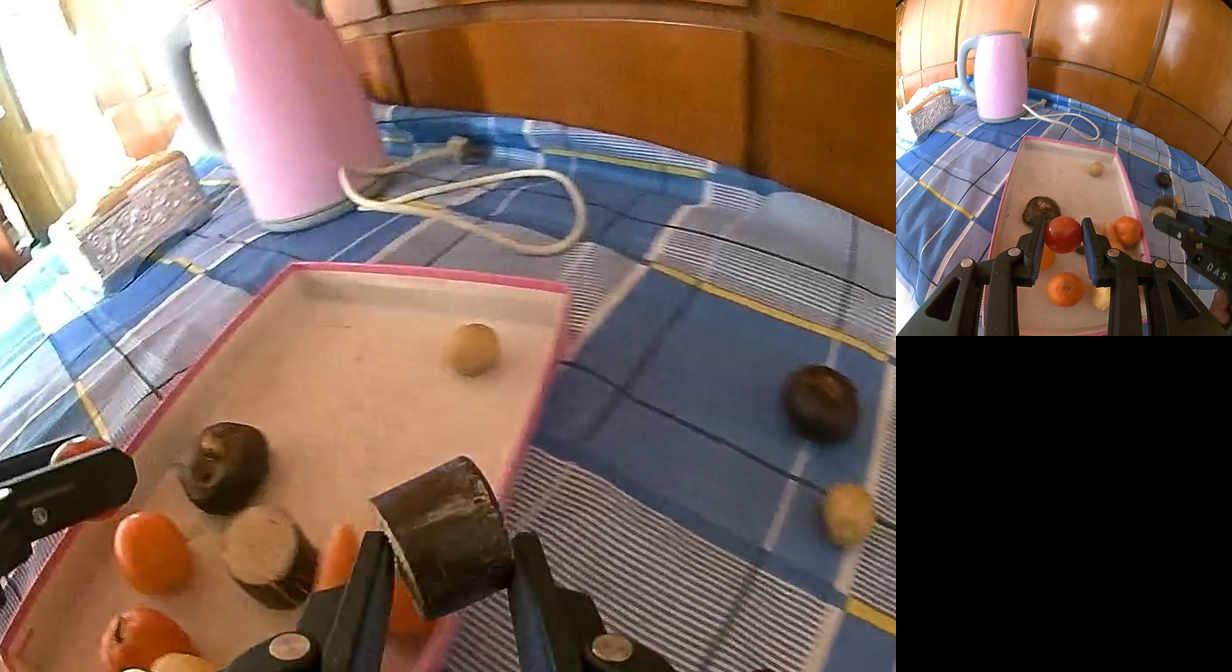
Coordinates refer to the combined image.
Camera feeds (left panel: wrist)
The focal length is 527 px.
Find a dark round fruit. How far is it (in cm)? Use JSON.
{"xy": [820, 403], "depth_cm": 20.4}
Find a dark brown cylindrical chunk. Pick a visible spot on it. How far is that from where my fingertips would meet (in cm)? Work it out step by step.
Where the fingertips would meet: at (455, 551), depth: about 12.9 cm
Dark brown cylindrical chunk: at (448, 546), depth: about 10.9 cm
Ahead = object depth - fingertip depth = 10.9 - 12.9 = -2.0 cm
Right of the fingertips: about -0.1 cm
Down from the fingertips: about -0.7 cm
Straight-line distance = sqrt(ahead^2 + right^2 + down^2) = sqrt((-2.0)^2 + (-0.1)^2 + (-0.7)^2) = 2.1 cm
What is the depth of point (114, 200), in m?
0.45
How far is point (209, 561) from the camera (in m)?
0.22
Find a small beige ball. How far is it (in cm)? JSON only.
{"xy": [848, 513], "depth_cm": 16.6}
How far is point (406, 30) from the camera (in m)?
0.46
